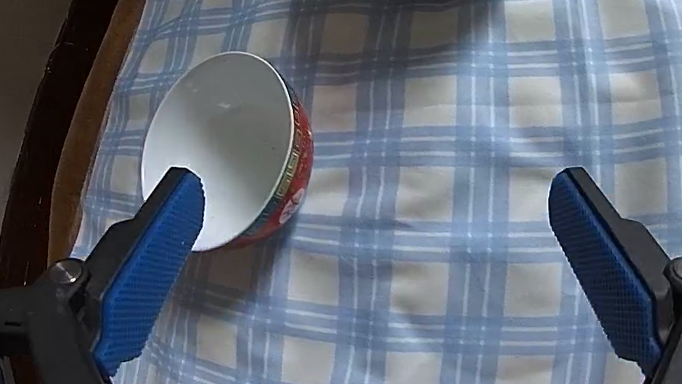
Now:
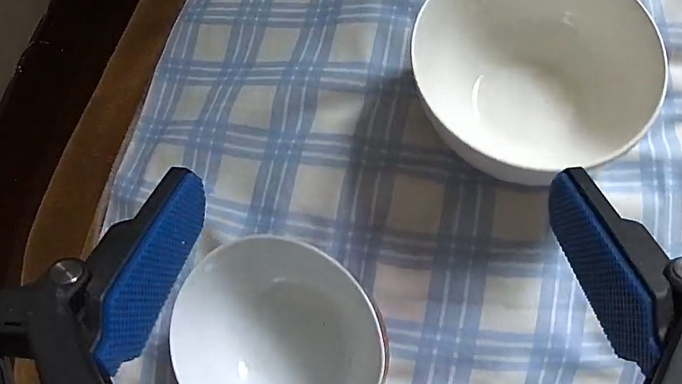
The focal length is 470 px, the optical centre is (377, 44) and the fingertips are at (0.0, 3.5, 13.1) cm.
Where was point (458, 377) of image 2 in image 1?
[388, 178]
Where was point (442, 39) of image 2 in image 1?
out of view
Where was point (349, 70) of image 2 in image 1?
out of view
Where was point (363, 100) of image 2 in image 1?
out of view
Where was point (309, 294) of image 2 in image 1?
[250, 112]
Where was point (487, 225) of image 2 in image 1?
[405, 38]
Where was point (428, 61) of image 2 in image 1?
out of view
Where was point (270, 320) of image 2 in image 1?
[219, 143]
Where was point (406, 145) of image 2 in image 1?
out of view
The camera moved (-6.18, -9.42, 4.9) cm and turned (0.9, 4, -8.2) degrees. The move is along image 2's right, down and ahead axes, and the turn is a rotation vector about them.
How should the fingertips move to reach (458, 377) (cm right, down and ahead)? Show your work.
In image 1: (388, 178)
Lens distortion: too large to triangulate
Depth by eye ~ 19.0 cm
Right of the camera ~ 4.1 cm
Down from the camera ~ 16.8 cm
From the fingertips = (right, down, depth) - fingertips = (4.1, 16.8, 19.0) - (0.0, 3.5, 13.1) = (4.1, 13.3, 5.9) cm
Is that point where the fingertips would close? no
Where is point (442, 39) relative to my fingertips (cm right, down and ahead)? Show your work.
In image 1: out of view, so can't triangulate
Depth by eye ~ 25.6 cm
Right of the camera = (x - centre x) * depth / focal length = (442 - 377) * 25.6 / 470 = 3.5 cm
Down from the camera = (y - centre y) * depth / focal length = (39 - 44) * 25.6 / 470 = -0.3 cm
From the fingertips = (right, down, depth) - fingertips = (3.5, -0.3, 25.6) - (0.0, 3.5, 13.1) = (3.5, -3.8, 12.5) cm
Is that point where the fingertips would close? no
